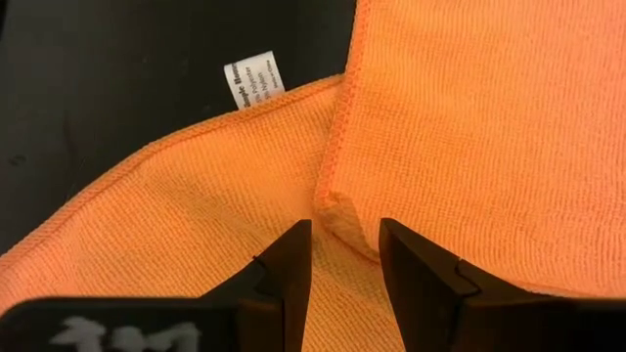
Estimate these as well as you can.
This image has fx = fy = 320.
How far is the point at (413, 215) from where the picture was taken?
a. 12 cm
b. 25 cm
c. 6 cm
a.
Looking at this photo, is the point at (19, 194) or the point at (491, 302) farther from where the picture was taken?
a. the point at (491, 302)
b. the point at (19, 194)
b.
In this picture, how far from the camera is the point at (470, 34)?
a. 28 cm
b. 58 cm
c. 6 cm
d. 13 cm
d.
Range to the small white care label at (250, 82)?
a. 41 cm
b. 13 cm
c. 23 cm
b.
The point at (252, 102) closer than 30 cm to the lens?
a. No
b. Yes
b.
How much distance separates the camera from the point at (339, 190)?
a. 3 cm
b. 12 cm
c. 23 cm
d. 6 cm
b.
